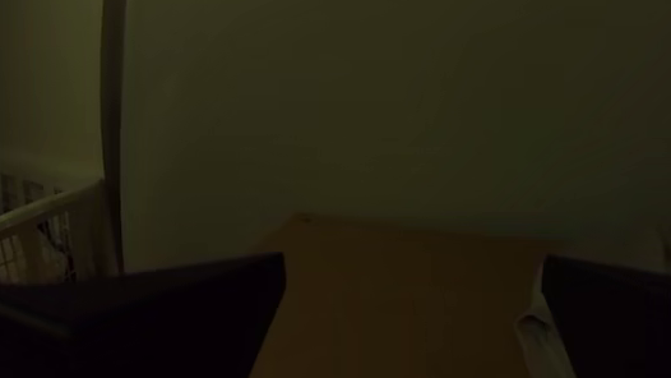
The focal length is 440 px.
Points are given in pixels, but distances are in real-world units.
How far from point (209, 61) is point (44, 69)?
17.17 inches

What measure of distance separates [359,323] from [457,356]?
0.09 m

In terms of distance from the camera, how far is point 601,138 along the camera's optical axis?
1.595 feet

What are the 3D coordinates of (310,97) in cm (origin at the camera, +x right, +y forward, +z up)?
(-3.5, 58.3, 12.1)

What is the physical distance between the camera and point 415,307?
38.2cm

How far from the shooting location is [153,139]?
27.10 inches

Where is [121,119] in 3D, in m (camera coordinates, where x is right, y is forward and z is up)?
(-0.378, 0.702, 0.111)

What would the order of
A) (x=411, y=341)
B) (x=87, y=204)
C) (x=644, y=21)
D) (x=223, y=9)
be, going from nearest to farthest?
1. (x=411, y=341)
2. (x=644, y=21)
3. (x=223, y=9)
4. (x=87, y=204)

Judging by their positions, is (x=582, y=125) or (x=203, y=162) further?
(x=203, y=162)

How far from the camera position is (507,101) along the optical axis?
510mm

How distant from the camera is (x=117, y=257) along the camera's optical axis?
2.668 feet

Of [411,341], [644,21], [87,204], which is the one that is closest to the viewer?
[411,341]

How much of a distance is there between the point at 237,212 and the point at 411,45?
0.36 metres

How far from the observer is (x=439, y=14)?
19.73 inches

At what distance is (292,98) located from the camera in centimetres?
59.1

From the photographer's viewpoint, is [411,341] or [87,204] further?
[87,204]

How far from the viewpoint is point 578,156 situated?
502 millimetres

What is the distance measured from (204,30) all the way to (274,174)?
0.24 meters

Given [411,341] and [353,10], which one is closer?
[411,341]

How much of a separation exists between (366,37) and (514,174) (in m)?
0.26

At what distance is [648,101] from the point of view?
1.484ft

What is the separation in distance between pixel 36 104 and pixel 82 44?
0.696 ft

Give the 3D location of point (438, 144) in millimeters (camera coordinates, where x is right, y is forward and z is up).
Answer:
(131, 553, 56)
